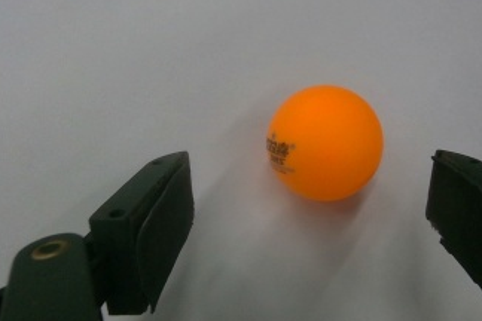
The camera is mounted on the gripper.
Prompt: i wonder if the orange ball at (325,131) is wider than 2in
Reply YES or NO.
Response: NO

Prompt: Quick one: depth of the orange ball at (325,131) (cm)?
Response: 9.6

